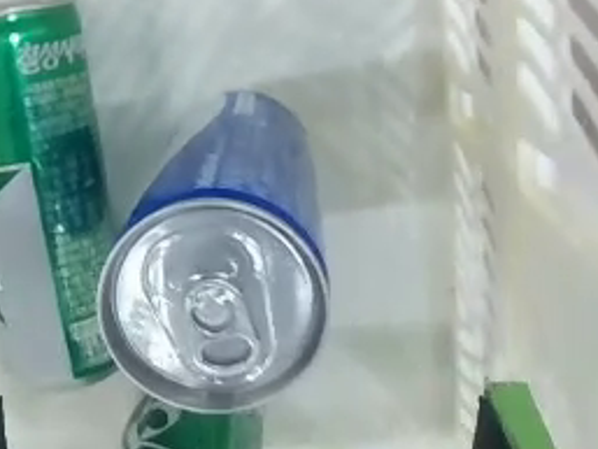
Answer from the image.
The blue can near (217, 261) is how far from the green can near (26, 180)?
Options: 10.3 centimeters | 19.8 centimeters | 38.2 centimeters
10.3 centimeters
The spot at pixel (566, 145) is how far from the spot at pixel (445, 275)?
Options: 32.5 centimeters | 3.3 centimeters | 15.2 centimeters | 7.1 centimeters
15.2 centimeters
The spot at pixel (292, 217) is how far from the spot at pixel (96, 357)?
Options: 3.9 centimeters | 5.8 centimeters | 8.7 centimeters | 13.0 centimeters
13.0 centimeters
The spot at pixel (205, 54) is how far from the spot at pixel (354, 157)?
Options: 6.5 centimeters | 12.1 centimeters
6.5 centimeters
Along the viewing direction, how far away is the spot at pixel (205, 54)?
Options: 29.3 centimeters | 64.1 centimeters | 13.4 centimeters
29.3 centimeters
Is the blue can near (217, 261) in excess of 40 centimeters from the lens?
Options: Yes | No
No
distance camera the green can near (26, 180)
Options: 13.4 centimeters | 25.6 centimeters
25.6 centimeters
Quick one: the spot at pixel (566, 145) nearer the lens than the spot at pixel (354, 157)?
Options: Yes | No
Yes
